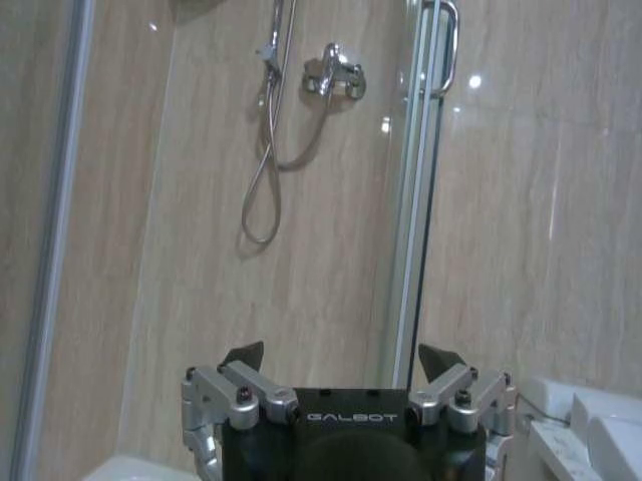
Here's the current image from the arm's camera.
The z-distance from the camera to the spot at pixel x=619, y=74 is 100.8 cm.
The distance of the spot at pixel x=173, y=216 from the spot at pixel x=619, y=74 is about 144.0 cm.
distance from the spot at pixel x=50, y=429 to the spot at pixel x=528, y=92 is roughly 149.7 cm
